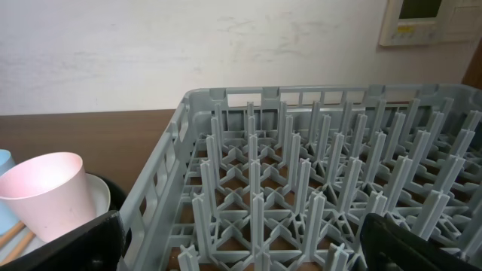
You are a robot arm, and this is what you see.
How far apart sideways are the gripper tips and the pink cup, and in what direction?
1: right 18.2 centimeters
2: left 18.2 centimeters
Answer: 2
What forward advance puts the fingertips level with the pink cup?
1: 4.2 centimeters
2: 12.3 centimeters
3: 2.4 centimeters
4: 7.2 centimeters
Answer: 2
